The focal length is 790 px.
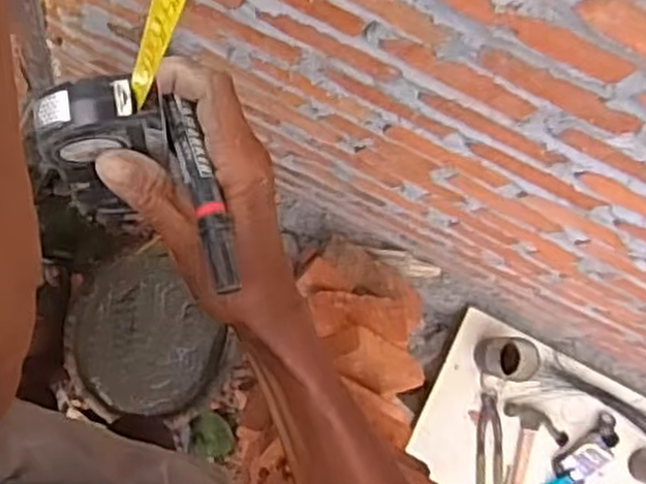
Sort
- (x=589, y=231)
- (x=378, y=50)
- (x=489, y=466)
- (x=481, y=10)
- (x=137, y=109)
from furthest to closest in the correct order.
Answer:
1. (x=489, y=466)
2. (x=589, y=231)
3. (x=378, y=50)
4. (x=481, y=10)
5. (x=137, y=109)

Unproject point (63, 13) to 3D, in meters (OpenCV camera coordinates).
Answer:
(-0.327, -0.289, 0.959)

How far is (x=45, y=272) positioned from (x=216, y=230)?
97.5cm

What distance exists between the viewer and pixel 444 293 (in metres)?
1.451

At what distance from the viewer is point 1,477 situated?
0.446 m

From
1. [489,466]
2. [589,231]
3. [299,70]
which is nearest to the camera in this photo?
[299,70]

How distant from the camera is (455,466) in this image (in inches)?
55.43

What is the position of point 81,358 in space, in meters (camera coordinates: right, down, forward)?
(-0.368, 0.178, 1.153)

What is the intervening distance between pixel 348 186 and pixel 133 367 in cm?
42.9

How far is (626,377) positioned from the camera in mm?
1503

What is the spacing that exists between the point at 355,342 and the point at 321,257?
0.195 metres

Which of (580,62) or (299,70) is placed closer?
(580,62)

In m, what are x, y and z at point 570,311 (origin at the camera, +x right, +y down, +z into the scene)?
(0.389, 0.112, 1.347)

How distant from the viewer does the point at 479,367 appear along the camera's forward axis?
1.406 m

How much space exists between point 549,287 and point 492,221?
232 mm

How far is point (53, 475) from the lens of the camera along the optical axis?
0.466 metres

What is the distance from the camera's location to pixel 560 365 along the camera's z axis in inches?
56.89

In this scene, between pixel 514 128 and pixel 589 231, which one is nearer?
pixel 514 128

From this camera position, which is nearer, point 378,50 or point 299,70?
point 378,50

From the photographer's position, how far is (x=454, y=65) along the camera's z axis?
720 mm

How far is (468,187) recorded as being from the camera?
1.003 metres

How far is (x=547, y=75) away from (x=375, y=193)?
0.504m

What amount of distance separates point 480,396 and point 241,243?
109.9 cm
